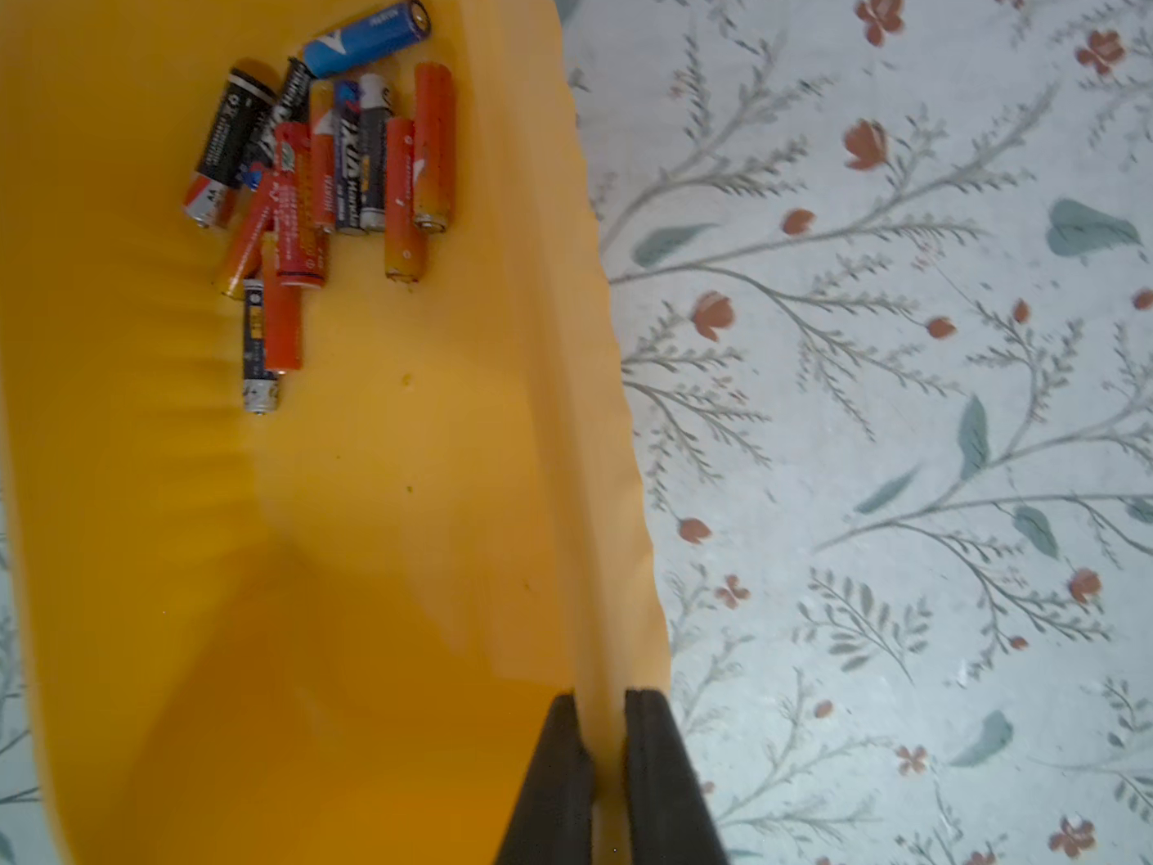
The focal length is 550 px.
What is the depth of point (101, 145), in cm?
16.8
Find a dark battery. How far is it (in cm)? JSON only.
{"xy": [374, 85], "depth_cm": 18.2}
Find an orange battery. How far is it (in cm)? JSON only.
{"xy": [433, 78], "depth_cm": 17.6}
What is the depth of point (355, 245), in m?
0.19
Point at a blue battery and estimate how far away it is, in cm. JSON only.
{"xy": [395, 28], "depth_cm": 17.7}
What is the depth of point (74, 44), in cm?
15.5
